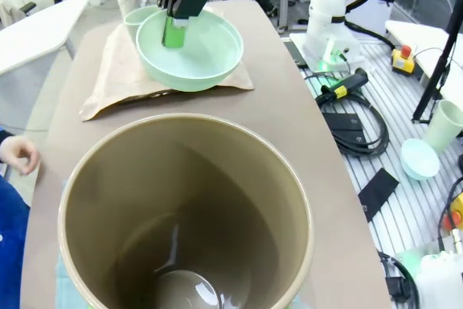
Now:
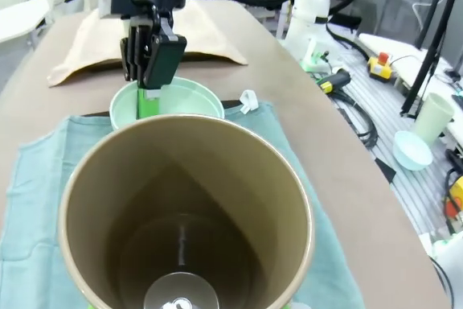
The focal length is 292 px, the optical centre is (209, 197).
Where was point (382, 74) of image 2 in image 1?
[404, 68]
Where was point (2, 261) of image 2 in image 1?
[60, 278]
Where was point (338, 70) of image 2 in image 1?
[356, 70]
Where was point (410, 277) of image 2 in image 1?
[361, 303]
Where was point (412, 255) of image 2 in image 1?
[369, 284]
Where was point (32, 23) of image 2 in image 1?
[62, 37]
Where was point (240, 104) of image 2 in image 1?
hidden
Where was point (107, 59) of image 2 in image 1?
[128, 96]
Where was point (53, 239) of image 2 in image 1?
hidden
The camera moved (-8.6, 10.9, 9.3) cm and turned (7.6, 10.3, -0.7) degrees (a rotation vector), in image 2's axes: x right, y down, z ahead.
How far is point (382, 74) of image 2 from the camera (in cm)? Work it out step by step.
Match in image 1: (404, 68)
Lens distortion: too large to triangulate
Estimated depth ≈ 83.1 cm
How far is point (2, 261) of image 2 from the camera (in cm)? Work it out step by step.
Match in image 1: (60, 278)
Lens distortion: too large to triangulate
Estimated depth ≈ 25.9 cm
